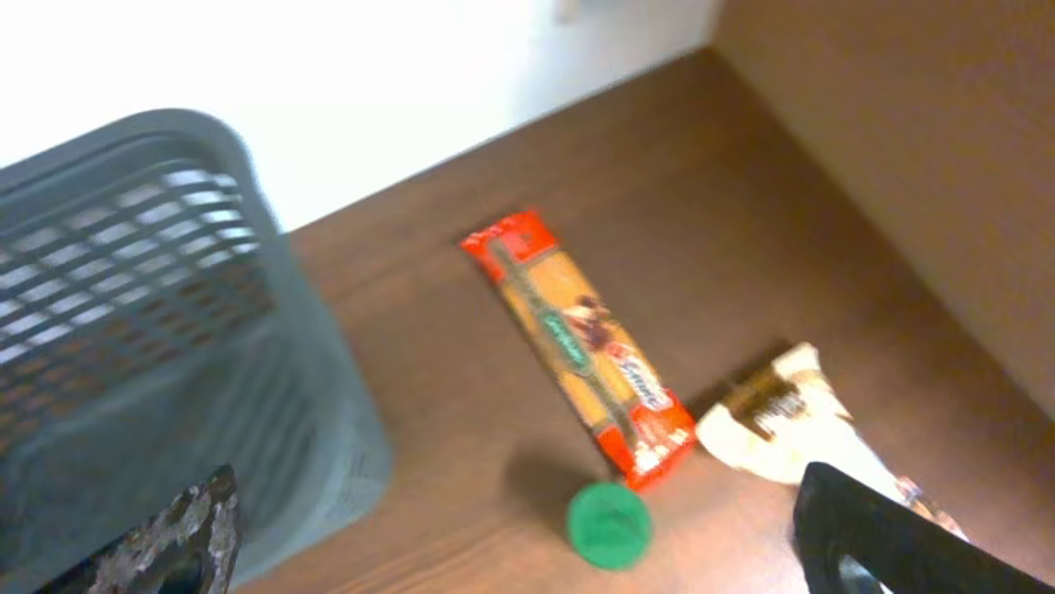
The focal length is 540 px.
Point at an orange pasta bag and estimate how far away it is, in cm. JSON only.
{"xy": [635, 418], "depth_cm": 50.2}
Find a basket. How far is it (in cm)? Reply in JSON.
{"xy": [177, 368], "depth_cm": 54.2}
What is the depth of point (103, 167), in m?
0.362
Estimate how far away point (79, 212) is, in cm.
37.3
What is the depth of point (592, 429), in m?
0.523
